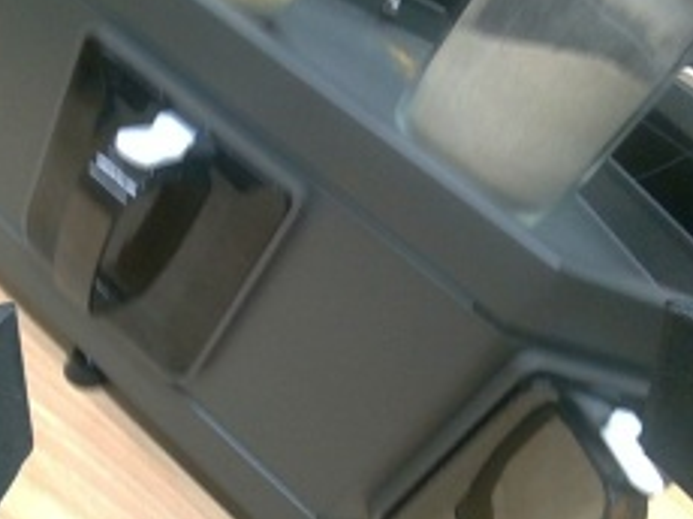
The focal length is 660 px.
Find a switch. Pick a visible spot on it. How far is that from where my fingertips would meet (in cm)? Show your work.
Where the fingertips would meet: pixel (324, 315), depth ≈ 11.2 cm
Switch: pixel (155, 143), depth ≈ 15.2 cm
Forward = object depth − fingertip depth = 15.2 − 11.2 = 4.0 cm
Right of the fingertips ≈ -3.6 cm
Down from the fingertips ≈ -3.7 cm
Straight-line distance = √(forward² + right² + down²) = √(4.0² + (-3.6)² + (-3.7)²) = 6.5 cm
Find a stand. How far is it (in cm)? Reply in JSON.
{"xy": [360, 324], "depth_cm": 15.0}
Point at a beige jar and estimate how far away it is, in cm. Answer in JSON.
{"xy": [570, 64], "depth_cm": 13.8}
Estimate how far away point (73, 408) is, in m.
0.191
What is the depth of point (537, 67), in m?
0.141
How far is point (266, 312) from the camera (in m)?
0.161
